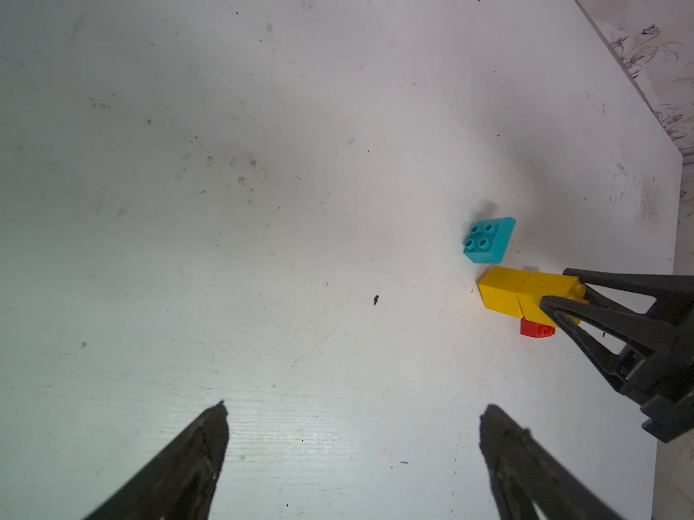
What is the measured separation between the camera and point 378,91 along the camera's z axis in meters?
0.253

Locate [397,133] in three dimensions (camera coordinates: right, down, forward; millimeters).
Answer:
(47, -108, 263)

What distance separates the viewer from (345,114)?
0.239 m

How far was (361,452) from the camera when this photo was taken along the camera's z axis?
247mm

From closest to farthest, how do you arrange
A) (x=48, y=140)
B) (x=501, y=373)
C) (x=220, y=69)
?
(x=48, y=140) < (x=220, y=69) < (x=501, y=373)

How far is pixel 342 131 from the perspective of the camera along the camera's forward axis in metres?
0.238

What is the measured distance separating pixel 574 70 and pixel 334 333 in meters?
0.489

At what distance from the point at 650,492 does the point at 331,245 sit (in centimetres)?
76.1

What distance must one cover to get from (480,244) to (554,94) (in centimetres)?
25.9

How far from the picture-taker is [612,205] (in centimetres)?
45.9

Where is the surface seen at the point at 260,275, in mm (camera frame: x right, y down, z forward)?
(-61, 10, 209)

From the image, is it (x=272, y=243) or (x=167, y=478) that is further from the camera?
(x=272, y=243)

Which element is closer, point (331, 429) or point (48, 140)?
point (48, 140)

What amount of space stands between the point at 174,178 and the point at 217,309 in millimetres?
83

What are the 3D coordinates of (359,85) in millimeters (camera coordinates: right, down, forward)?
(11, -139, 245)

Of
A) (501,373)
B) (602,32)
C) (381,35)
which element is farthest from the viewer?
(602,32)

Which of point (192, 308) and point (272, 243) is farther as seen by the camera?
point (272, 243)

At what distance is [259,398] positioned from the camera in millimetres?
209

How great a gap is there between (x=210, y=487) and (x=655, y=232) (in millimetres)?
787

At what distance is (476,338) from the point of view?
1.016 ft

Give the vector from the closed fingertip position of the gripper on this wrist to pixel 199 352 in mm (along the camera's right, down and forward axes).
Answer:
(-98, 7, 96)

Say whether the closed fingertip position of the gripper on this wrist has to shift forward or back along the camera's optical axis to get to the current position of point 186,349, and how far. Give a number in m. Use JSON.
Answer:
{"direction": "forward", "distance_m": 0.093}

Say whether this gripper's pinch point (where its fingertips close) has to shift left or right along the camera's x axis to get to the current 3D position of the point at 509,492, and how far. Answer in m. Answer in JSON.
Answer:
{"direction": "right", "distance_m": 0.042}

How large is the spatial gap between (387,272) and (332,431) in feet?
0.425

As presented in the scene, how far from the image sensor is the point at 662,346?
203mm

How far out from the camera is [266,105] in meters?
0.210

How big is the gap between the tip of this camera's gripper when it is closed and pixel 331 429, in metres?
0.159
